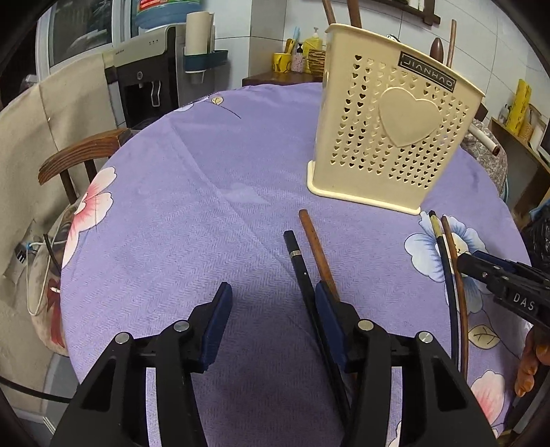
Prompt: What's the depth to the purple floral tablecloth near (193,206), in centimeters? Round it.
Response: 18 centimeters

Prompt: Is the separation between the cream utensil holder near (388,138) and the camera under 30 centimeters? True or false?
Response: True

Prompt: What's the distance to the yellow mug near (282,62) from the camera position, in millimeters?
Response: 764 millimeters

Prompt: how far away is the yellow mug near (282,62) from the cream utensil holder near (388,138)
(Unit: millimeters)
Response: 956 millimeters

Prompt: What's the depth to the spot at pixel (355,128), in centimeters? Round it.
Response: 14 centimeters

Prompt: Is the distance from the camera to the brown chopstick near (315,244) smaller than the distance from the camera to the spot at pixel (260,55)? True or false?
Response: True

